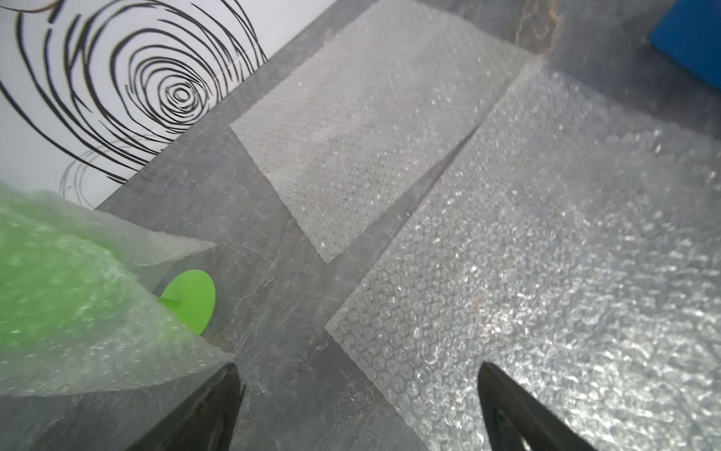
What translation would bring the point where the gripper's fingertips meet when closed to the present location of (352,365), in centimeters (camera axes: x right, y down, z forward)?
(-0.4, 5.5, 11.0)

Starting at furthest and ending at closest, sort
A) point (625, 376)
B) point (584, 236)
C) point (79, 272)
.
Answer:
1. point (584, 236)
2. point (625, 376)
3. point (79, 272)

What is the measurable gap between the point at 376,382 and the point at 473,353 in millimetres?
77

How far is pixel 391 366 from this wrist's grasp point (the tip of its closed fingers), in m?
0.118

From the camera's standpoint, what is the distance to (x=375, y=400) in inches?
7.58

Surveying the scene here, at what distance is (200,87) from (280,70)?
0.412ft

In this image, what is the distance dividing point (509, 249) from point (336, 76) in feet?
0.938

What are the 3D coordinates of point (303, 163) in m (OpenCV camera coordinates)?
(-0.064, -0.069, 0.294)

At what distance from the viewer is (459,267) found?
8.32 inches

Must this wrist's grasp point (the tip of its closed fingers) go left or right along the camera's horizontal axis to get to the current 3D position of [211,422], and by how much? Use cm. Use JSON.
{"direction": "left", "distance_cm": 4.4}

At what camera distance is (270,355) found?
225 mm

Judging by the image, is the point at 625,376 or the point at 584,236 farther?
the point at 584,236

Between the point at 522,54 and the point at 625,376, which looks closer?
the point at 625,376

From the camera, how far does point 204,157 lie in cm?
34.6

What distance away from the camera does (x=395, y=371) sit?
19.6cm

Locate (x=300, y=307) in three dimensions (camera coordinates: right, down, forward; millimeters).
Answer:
(-53, 70, 234)

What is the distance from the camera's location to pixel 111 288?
0.474ft

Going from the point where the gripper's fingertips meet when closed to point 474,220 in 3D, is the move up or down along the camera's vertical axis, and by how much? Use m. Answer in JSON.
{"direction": "up", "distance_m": 0.056}

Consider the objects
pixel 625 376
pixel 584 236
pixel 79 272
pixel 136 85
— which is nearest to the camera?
pixel 79 272

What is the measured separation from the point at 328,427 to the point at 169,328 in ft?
0.442

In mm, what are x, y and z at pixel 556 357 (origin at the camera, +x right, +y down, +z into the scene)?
(138, 85, 174)

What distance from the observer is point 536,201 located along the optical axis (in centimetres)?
21.5

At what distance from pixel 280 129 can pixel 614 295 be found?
1.172ft

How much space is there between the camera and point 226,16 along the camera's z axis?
357mm

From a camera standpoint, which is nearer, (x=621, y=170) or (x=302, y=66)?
(x=621, y=170)

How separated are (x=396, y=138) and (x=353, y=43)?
0.178 meters

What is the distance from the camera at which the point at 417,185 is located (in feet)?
0.810
